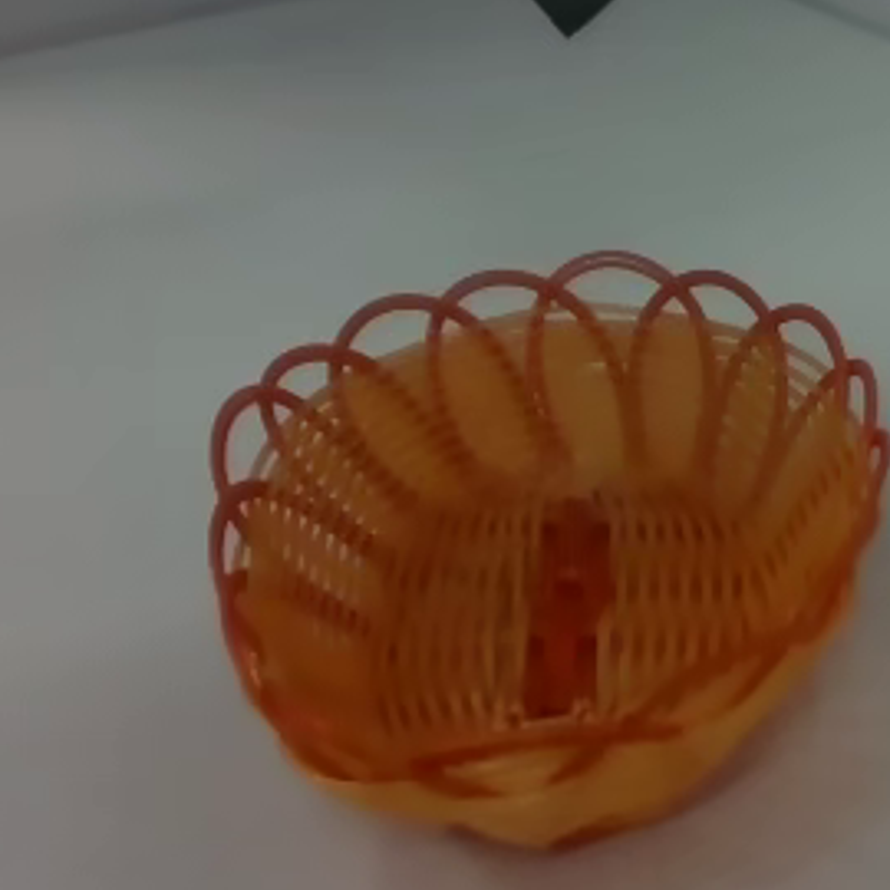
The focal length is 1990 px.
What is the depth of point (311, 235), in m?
0.66
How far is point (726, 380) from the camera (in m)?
0.45
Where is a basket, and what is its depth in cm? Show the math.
Position in the image: (538, 548)
Endpoints: (223, 608), (877, 503)
Size in the image = √((877 − 223)² + (608 − 503)²) = 662 px
Real size ≈ 13.1 cm
Depth = focal length × real size ÷ size in the image = 1990 × 13.1 ÷ 662 = 39.4 cm
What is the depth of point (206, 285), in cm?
63.2
